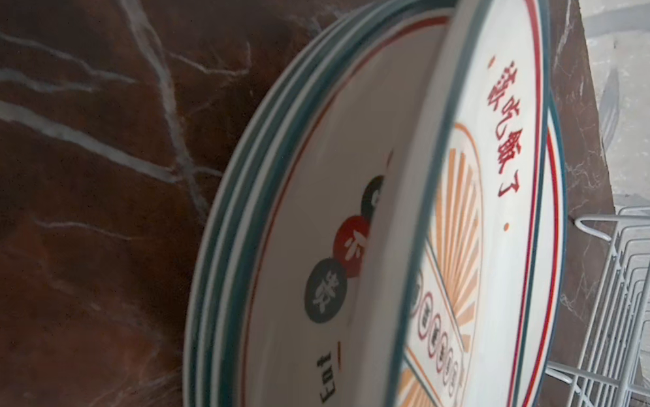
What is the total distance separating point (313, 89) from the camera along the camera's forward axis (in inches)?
4.00

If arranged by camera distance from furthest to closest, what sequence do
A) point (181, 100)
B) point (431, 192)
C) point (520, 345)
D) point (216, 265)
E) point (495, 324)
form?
1. point (520, 345)
2. point (495, 324)
3. point (181, 100)
4. point (216, 265)
5. point (431, 192)

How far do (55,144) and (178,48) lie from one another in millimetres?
36

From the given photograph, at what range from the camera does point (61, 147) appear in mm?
99

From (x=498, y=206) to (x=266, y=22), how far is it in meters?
0.110

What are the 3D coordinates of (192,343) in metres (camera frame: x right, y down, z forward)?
(-0.028, 0.028, 0.094)

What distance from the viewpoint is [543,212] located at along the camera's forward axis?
209 millimetres

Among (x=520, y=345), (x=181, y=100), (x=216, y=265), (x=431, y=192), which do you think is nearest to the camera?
(x=431, y=192)

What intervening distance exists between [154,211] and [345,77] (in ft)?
0.186

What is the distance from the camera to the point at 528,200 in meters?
0.192

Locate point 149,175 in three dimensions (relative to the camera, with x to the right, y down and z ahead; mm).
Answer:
(-43, -6, 111)

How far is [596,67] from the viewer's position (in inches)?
14.68

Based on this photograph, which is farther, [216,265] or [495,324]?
[495,324]

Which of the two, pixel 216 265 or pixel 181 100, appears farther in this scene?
pixel 181 100

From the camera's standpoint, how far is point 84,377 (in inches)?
4.13

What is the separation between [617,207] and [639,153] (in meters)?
0.082

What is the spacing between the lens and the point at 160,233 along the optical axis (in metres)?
0.114

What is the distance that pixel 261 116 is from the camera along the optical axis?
10.2 cm

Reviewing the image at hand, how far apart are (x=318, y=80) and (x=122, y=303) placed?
6.9 cm

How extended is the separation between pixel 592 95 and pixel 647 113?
0.087 meters

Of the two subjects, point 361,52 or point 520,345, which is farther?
point 520,345

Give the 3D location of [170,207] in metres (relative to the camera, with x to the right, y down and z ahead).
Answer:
(-0.039, 0.001, 0.115)

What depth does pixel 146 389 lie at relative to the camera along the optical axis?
0.115m
